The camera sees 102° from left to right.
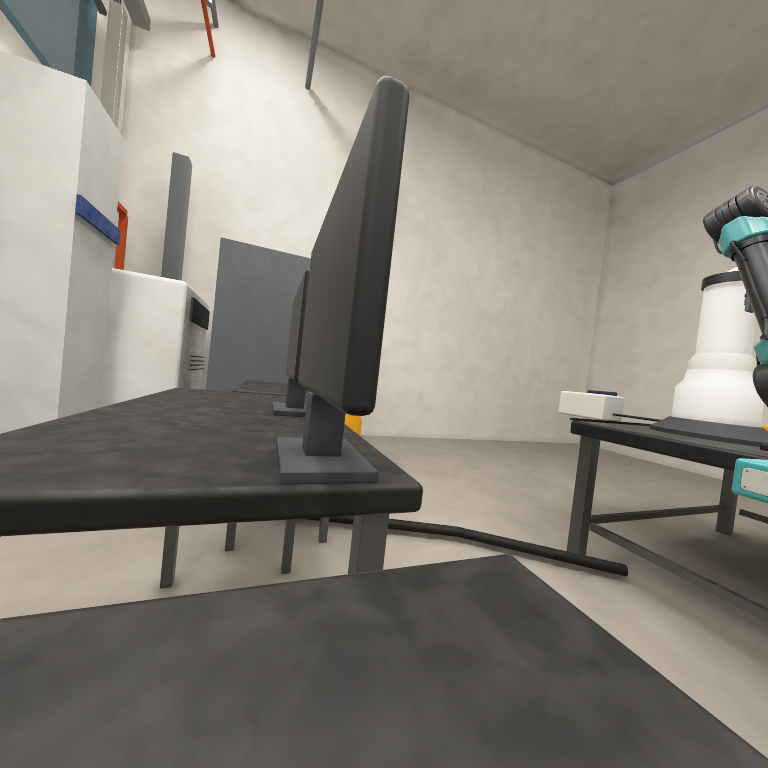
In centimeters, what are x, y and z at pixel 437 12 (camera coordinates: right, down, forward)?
(62.4, -433.0, 359.4)

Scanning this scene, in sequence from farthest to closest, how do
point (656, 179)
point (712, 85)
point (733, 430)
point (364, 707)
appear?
point (656, 179), point (712, 85), point (733, 430), point (364, 707)

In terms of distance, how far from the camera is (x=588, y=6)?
3.385 meters

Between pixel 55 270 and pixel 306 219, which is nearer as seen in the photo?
pixel 55 270

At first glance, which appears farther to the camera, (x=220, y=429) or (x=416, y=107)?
(x=416, y=107)

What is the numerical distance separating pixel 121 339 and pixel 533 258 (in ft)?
19.738

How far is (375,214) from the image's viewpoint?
0.815 ft

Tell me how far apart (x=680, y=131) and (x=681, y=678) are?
23.414 ft

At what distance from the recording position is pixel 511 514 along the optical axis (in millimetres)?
2296

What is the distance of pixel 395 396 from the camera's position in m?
4.790

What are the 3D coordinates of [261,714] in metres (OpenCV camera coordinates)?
(-0.048, 0.129, 0.120)

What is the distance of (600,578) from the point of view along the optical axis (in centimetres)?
159.8

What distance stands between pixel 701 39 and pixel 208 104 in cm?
581.8

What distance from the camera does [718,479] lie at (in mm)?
4328

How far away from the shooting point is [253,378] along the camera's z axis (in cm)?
240.1

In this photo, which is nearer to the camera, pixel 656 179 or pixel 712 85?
pixel 712 85

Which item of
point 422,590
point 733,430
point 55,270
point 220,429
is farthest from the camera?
point 55,270

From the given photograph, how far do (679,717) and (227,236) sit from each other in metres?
4.707

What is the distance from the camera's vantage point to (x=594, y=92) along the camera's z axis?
4.325 meters

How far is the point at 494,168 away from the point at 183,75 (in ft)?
14.674

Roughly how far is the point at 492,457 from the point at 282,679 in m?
4.346

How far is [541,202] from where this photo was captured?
5.556 meters

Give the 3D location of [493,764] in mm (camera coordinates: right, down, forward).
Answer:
(40, 139, 112)
